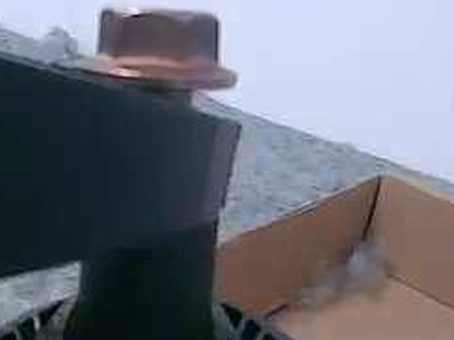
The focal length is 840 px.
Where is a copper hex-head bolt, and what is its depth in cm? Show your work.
Location: (155, 47)
Opposite edges: (99, 43), (218, 53)
Apparent size = sqrt((218 - 99)**2 + (53 - 43)**2) = 119 px
Physical size ~ 1.6 cm
Depth = focal length * physical size / apparent size = 840 * 1.6 / 119 = 11.3 cm
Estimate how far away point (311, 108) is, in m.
0.485
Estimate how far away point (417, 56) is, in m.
0.446
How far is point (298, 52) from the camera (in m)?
0.480
